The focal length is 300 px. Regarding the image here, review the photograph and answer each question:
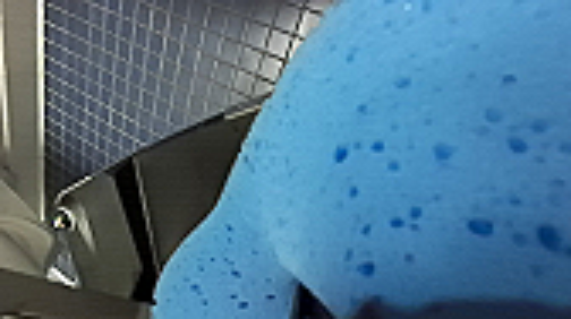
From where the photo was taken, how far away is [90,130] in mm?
943

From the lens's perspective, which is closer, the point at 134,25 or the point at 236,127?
the point at 236,127

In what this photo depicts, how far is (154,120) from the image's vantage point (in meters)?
0.81

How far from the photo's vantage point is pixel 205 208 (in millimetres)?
474

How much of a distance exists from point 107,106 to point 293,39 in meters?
0.61

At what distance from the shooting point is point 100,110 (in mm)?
896

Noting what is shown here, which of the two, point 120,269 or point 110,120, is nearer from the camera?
point 120,269

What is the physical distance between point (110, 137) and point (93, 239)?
1.428 feet

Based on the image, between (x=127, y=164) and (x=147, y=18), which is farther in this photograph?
(x=147, y=18)

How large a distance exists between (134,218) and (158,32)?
1.540 feet

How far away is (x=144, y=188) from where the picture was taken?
541mm

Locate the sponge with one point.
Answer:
(409,154)

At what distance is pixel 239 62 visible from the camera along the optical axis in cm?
67.1

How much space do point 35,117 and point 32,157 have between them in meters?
0.15

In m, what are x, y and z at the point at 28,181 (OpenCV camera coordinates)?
(-0.904, 0.070, 1.071)

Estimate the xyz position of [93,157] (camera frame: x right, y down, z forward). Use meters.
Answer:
(-0.609, -0.015, 0.979)

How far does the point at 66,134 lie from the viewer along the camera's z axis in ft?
3.29

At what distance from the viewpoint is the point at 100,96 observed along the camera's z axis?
0.88 metres
